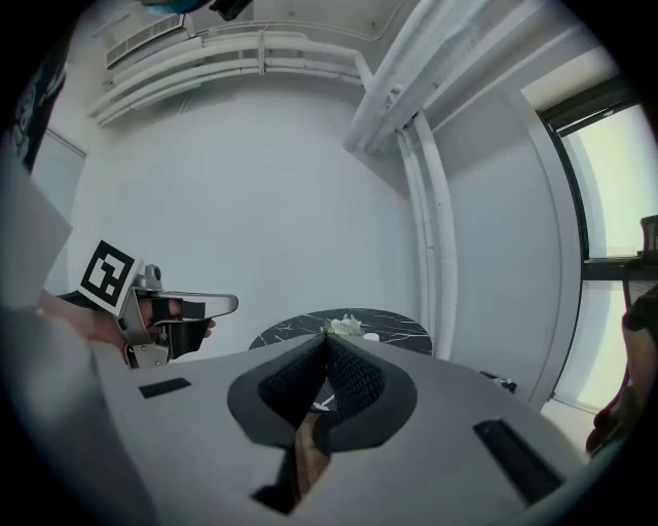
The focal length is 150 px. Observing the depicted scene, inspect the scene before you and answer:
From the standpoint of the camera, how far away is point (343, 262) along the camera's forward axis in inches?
42.44

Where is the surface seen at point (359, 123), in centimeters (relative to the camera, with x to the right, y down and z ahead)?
(20.5, -93.8, 84.8)

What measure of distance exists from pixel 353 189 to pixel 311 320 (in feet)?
3.162

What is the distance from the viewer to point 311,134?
102.0 cm

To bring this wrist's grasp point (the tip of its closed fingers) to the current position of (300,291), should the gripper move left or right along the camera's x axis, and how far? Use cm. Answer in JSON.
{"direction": "left", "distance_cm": 18.0}

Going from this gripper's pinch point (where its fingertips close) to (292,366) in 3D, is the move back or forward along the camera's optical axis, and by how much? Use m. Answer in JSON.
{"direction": "back", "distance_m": 0.041}

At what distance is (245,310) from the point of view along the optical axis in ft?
2.913

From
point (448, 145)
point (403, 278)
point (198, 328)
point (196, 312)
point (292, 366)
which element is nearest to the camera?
point (292, 366)

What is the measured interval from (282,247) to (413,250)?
101.1 cm

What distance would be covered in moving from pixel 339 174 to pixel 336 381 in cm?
123.7

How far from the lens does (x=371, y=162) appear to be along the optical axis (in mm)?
1153

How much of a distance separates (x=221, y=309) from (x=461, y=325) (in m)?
1.212

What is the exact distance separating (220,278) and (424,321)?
1338mm

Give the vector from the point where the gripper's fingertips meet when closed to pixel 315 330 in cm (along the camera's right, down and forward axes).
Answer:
(-6.6, 30.3, 65.3)

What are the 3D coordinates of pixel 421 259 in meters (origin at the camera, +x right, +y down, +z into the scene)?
(0.586, -0.012, 0.913)

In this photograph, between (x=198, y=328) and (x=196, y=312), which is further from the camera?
(x=198, y=328)

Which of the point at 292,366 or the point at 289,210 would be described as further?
the point at 289,210

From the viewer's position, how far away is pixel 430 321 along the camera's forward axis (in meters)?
0.867

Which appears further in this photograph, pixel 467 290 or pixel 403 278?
pixel 403 278

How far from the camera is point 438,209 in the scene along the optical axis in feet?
2.400

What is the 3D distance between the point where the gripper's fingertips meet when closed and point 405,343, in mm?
585

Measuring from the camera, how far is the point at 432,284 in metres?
0.846

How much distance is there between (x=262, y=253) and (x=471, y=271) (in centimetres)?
127.9

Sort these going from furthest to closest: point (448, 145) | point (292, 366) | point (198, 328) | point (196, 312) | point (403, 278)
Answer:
point (403, 278) > point (448, 145) > point (198, 328) > point (196, 312) > point (292, 366)

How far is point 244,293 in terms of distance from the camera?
2.927 feet

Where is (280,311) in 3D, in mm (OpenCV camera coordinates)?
(-318, 328, 957)

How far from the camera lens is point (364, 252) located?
43.93 inches
